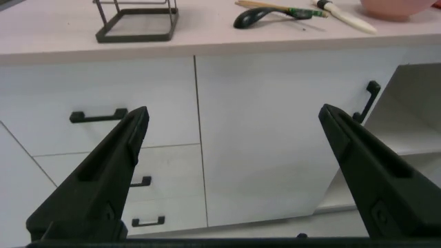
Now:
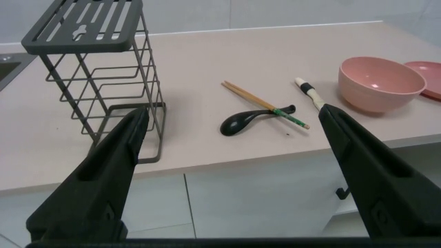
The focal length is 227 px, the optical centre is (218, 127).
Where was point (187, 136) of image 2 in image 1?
[199, 29]
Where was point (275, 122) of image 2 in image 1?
[290, 23]
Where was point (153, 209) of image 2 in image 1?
[161, 114]
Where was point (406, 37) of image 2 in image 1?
out of view
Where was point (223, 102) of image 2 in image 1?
[236, 13]
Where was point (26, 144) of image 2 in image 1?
[38, 31]
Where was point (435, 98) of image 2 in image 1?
out of view
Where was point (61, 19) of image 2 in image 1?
out of view
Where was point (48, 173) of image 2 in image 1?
[58, 46]
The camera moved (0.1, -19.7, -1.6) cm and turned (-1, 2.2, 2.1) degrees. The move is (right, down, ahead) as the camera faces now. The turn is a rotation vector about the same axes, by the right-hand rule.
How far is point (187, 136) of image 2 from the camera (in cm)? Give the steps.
Match in image 1: (199, 29)
Lens distortion: small
Corrected for the turn = (199, 29) rotated by (1, -2.2, -2.1) degrees = (186, 25)
Parallax in y = 25 - 136 = -111 px
Pixels from centre = 25 - 127 = -102 px
Depth = (focal length * move down - pixels from centre * move ahead) / parallax = (227 * (-19.7) - (-102) * (-1.6)) / (-111) = (-4471.9 - 163.2) / (-111) = -4635.1 / (-111) = 41.8 cm
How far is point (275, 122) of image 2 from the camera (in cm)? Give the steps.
Match in image 1: (290, 23)
Lens distortion: small
Corrected for the turn = (290, 23) rotated by (1, -2.2, -2.1) degrees = (277, 17)
Parallax in y = 17 - 122 = -105 px
Pixels from centre = 17 - 127 = -110 px
Depth = (focal length * move down - pixels from centre * move ahead) / parallax = (227 * (-19.7) - (-110) * (-1.6)) / (-105) = (-4471.9 - 176) / (-105) = -4647.9 / (-105) = 44.3 cm
